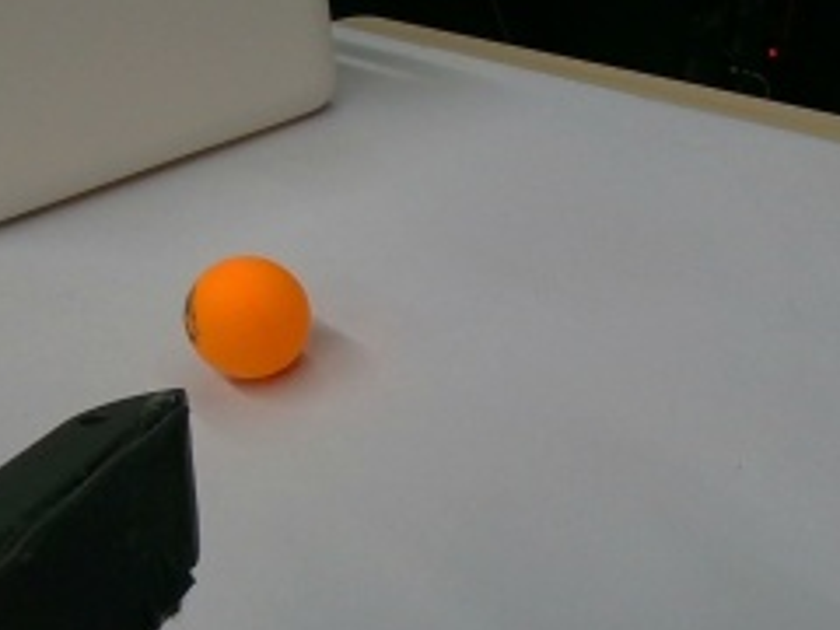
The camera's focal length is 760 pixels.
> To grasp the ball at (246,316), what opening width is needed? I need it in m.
I'd put it at 0.039 m.
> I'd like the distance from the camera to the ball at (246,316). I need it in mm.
That's 235 mm.
